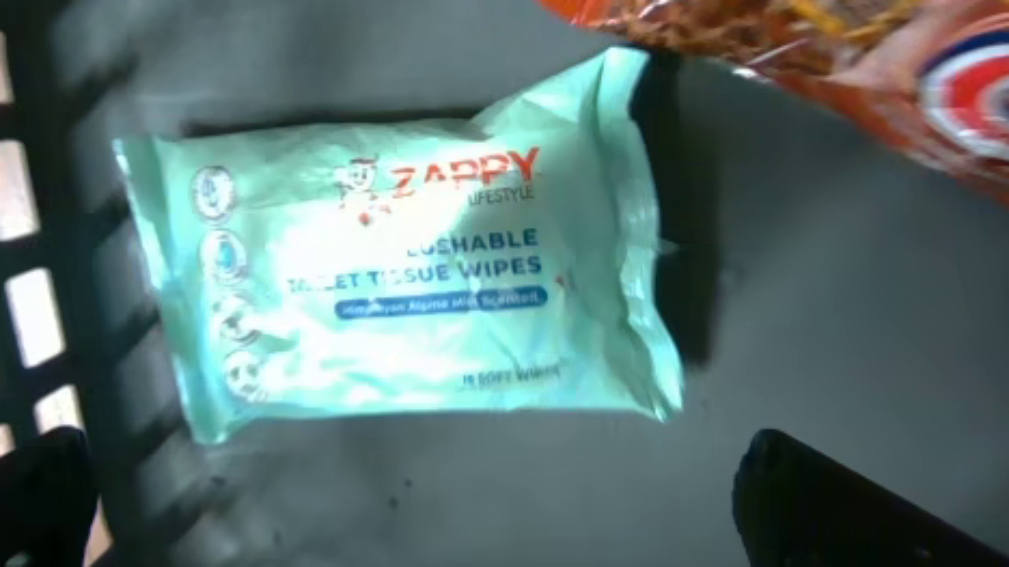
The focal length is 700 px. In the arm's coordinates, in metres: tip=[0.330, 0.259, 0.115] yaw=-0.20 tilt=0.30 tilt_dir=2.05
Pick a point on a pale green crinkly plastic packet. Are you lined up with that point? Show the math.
Pale green crinkly plastic packet: pixel (399, 266)
Spot straight below the gripper: (456, 315)
Error right in the image ≈ -0.014 m
Error up in the image ≈ 0.009 m
Image right, in the arm's axes = (cos(yaw), sin(yaw)) = (cos(-0.20), sin(-0.20)) = (0.980, -0.199)
Image up, in the arm's axes = (-sin(yaw), cos(yaw)) = (0.199, 0.980)
Move = error right × image right + error up × image up = -0.014 × (0.980, -0.199) + 0.009 × (0.199, 0.980) = (-0.012, 0.012) m
Target = tip + move = (0.330, 0.259) + (-0.012, 0.012) = (0.318, 0.271) m
Length of the move = √((-0.012)² + 0.012²) = 0.017 m
Lined up (within 0.02 m)? 0.017 < 0.02, so yes
